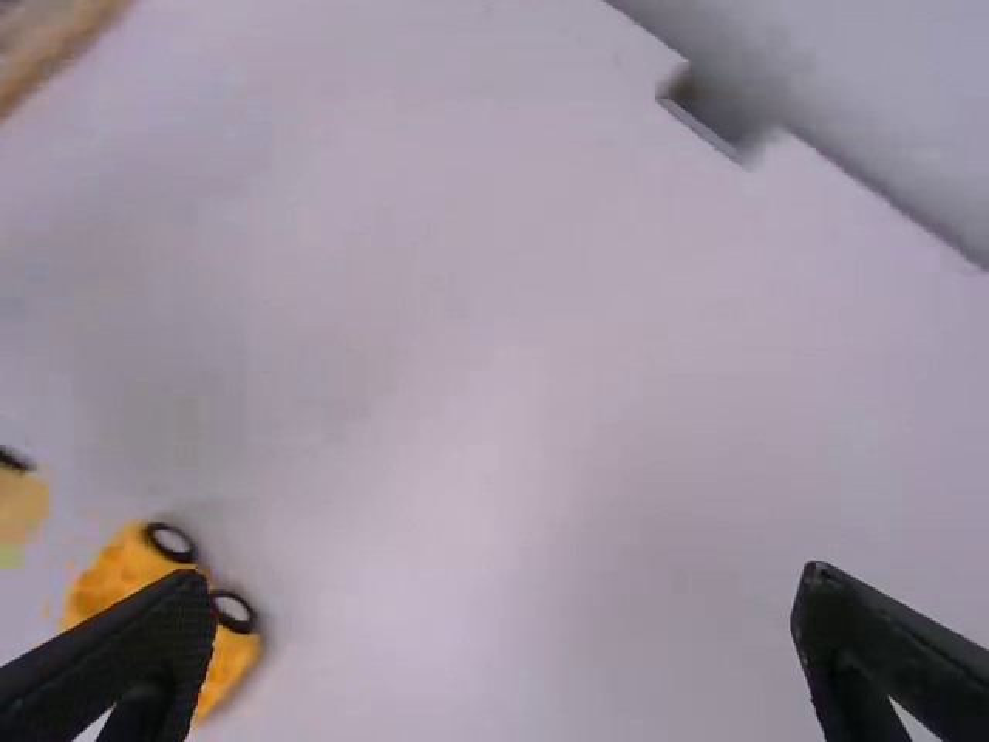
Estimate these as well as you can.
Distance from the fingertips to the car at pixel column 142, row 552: 25.3 centimetres.
